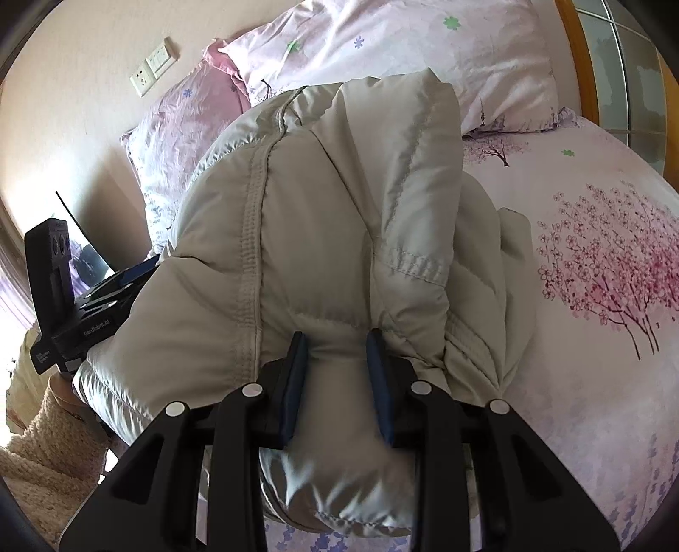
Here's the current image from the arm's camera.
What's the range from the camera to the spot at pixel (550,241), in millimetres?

162 mm

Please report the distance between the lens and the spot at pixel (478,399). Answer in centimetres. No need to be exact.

9 cm

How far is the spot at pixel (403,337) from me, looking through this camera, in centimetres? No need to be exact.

10 cm

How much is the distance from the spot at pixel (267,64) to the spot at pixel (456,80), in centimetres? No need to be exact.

31 cm

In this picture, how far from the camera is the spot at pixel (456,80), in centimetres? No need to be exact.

25 cm

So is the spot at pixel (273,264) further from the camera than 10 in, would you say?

No

